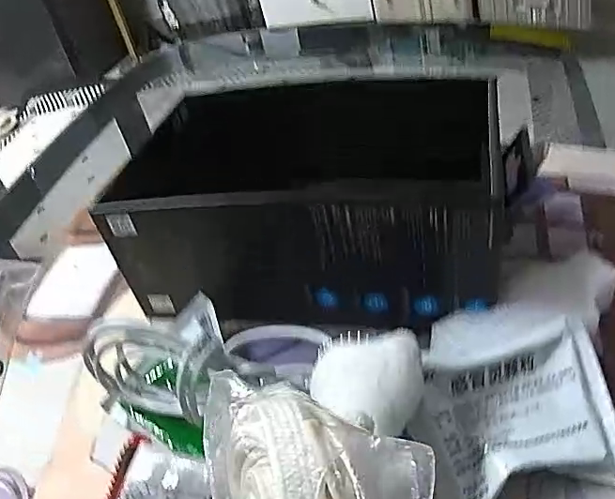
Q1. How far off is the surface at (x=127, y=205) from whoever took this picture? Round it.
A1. Roughly 0.24 m from the viewpoint.

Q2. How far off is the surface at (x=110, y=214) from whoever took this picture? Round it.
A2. Roughly 0.25 m from the viewpoint.

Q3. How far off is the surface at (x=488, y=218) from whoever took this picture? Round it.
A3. Roughly 0.20 m from the viewpoint.

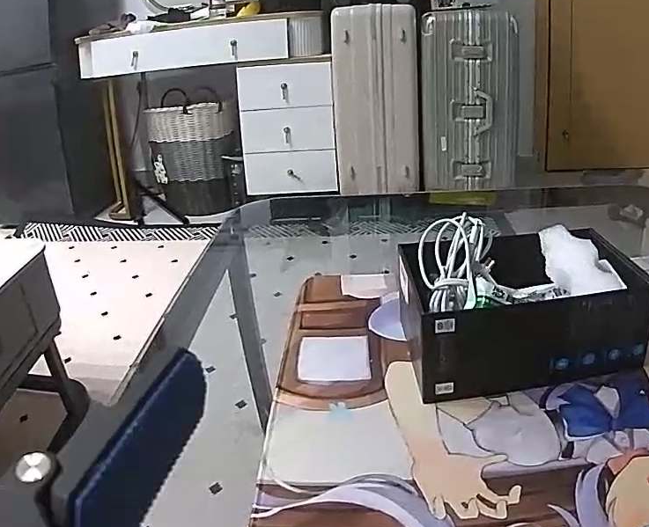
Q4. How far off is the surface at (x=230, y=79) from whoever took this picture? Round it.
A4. Roughly 2.00 m from the viewpoint.

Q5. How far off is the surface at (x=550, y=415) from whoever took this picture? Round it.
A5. Roughly 0.34 m from the viewpoint.

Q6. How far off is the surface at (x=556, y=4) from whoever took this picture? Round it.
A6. Roughly 1.99 m from the viewpoint.

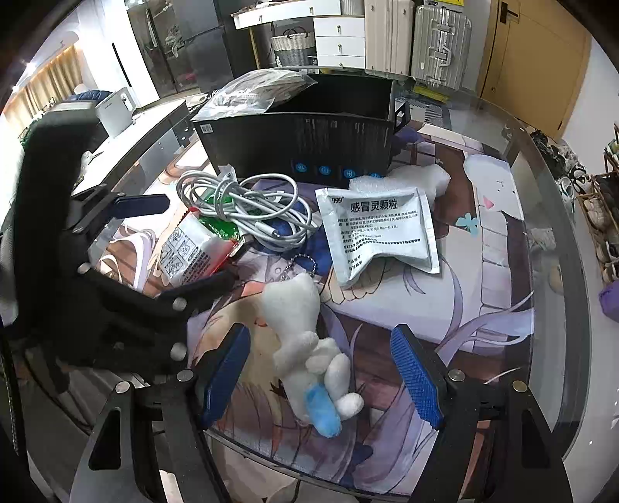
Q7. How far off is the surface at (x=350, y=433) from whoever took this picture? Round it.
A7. Roughly 0.12 m from the viewpoint.

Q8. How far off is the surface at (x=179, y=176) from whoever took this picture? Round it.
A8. Roughly 0.24 m from the viewpoint.

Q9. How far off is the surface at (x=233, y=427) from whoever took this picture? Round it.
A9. Roughly 0.12 m from the viewpoint.

